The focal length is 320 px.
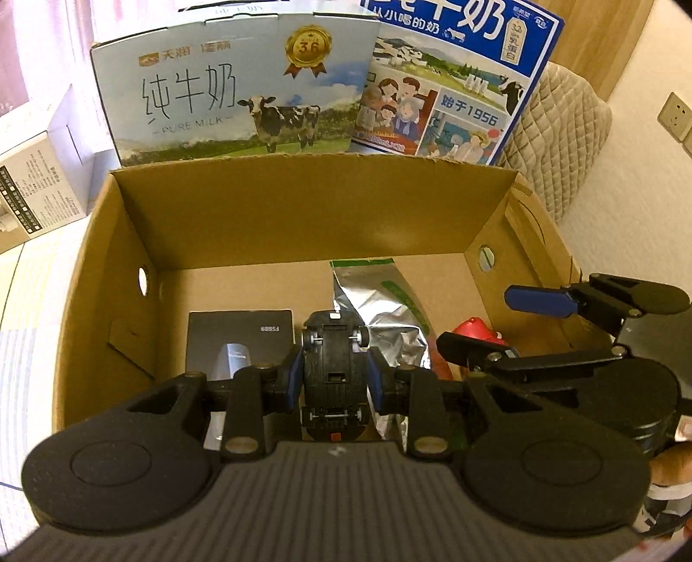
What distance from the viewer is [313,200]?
0.240m

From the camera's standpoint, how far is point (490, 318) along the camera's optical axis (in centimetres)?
30.5

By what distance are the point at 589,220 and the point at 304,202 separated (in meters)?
0.803

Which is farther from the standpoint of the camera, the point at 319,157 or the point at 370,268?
the point at 370,268

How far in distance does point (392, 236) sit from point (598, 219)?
27.85 inches

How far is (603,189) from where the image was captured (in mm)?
584

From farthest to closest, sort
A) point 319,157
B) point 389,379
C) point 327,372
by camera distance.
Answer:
1. point 319,157
2. point 327,372
3. point 389,379

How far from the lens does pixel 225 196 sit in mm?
219

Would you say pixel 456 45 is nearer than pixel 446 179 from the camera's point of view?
No

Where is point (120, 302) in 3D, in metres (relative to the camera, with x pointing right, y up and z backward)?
(-0.146, -0.019, -0.182)

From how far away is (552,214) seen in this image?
2.289ft

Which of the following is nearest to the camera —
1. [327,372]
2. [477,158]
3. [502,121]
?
[327,372]

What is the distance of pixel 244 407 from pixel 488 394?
0.219 feet

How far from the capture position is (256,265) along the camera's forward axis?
0.298 m

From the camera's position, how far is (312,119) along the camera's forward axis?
32.5 cm

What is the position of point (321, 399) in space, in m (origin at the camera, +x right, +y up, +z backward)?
(-0.007, -0.056, -0.137)

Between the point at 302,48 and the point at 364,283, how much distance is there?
226mm

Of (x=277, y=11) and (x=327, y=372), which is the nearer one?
(x=327, y=372)

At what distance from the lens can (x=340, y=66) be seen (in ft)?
0.911

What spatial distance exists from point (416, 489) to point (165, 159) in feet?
1.145

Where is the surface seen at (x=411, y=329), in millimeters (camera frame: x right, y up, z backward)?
(56, -41, -238)

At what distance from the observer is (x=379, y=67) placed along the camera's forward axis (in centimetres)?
33.1

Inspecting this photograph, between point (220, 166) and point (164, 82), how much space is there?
128 millimetres
